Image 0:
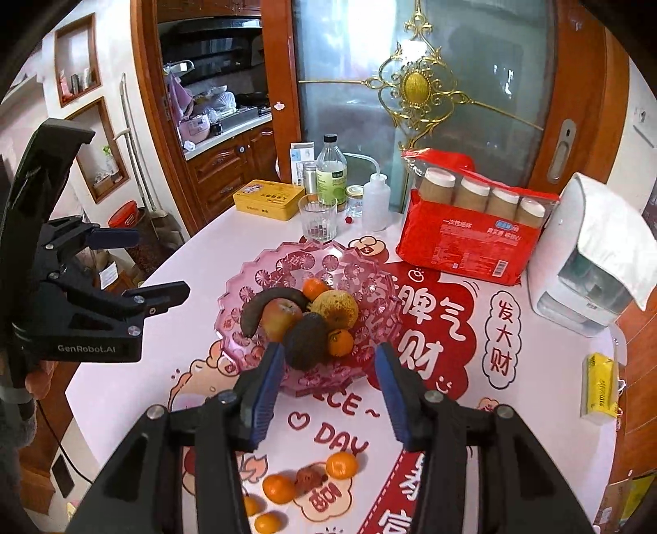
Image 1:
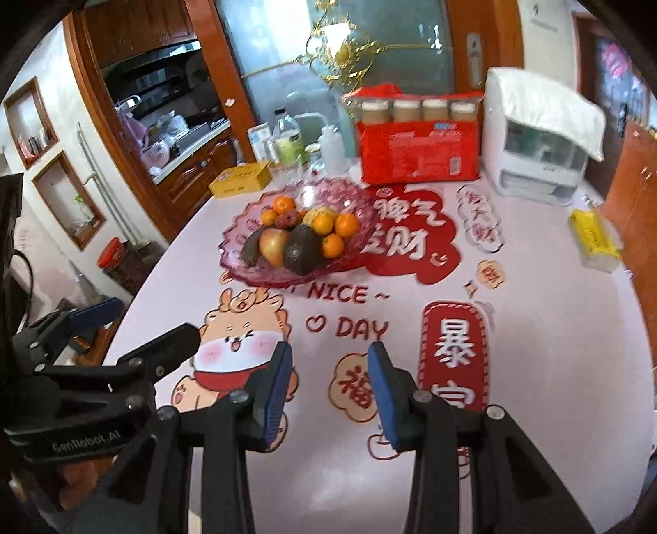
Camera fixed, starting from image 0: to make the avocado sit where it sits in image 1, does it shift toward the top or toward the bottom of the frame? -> toward the top
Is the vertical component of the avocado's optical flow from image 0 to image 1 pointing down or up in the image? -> up
